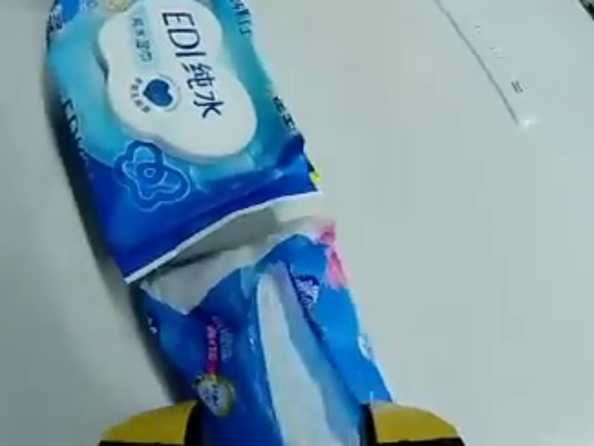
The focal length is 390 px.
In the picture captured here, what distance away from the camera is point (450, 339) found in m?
0.234

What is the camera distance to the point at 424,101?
28.1 cm

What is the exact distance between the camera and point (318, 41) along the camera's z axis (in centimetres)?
26.3

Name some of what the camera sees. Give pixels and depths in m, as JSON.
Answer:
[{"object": "slot strip", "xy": [461, 26], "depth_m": 0.336}]

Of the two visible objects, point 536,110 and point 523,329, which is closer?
point 523,329

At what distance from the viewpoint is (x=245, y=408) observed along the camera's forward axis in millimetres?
131

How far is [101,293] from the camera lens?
6.86 inches

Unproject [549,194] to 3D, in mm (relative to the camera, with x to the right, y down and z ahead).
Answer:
(241, -29, 312)

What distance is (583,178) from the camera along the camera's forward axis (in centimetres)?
34.9

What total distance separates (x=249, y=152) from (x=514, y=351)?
242 mm

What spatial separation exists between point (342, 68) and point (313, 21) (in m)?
0.048

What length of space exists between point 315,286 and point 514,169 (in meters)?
0.244

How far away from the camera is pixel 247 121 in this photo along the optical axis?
0.609 feet

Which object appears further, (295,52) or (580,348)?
(580,348)

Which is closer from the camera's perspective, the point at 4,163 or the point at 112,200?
the point at 112,200

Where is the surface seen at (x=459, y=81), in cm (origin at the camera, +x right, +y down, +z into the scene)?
(14.5, -12.6, 30.5)

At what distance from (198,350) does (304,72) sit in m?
0.192

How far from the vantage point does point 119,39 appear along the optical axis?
0.165 m
